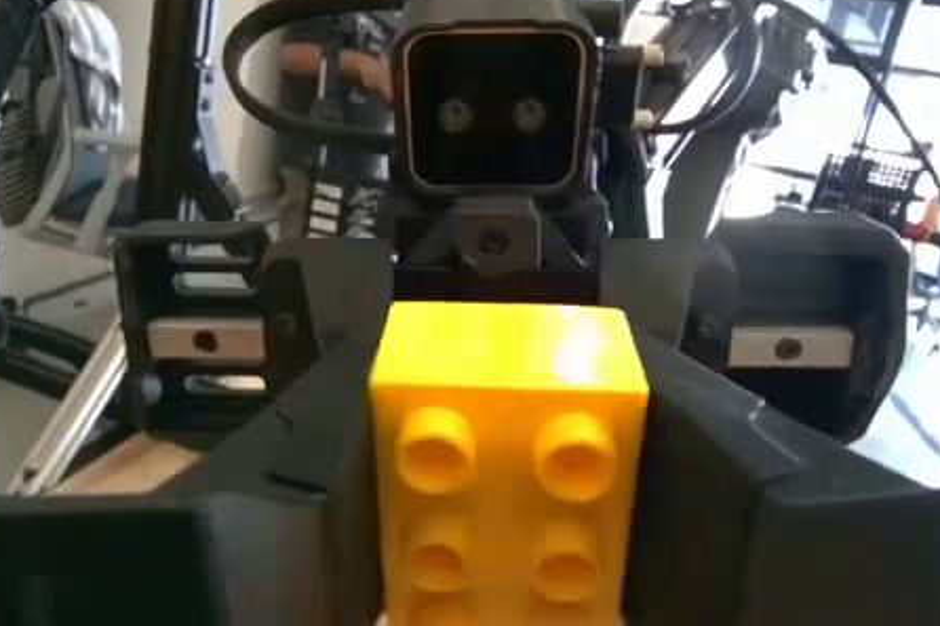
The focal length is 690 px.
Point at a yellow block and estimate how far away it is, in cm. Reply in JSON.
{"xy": [508, 382], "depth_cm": 7.5}
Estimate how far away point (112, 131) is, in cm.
224.0
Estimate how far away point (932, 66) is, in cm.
362.1
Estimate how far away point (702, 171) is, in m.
0.455
